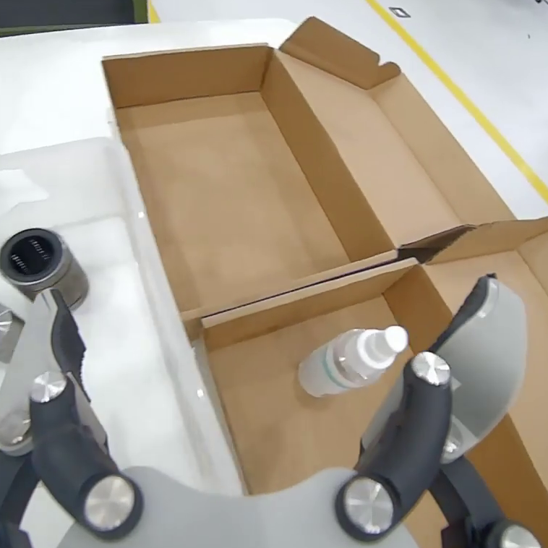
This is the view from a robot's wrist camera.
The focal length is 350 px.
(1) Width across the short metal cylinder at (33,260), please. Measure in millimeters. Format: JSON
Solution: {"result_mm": 47}
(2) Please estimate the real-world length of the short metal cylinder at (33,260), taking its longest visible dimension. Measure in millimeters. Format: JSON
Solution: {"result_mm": 77}
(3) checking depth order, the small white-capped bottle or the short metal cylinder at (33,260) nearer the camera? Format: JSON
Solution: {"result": "small white-capped bottle"}
